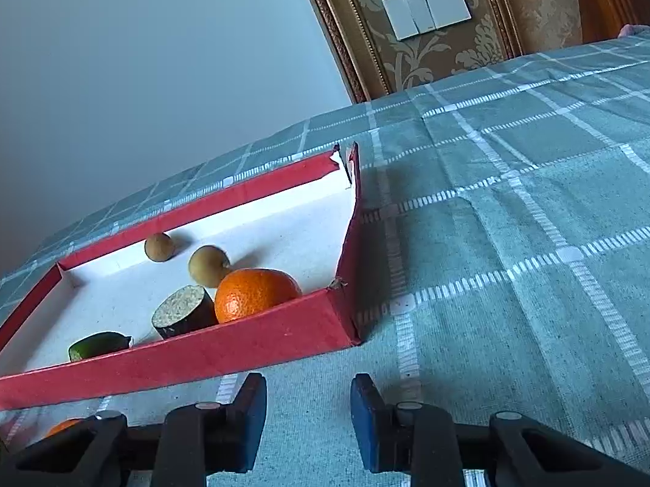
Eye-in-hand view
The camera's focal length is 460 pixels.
How far would I have to move to get from the box near [294, 218] to the orange near [247, 291] in a straight line? No need to be exact. Tell me briefly.
=> 15 centimeters or so.
Figure out whether the box or the orange near [247, 291] is nearer the camera. Answer in a sentence.
=> The orange is closest.
Need to know how long the orange near [247, 291] is before moving on. No need to be exact. Answer in a sentence.
=> I'd guess 4 centimeters.
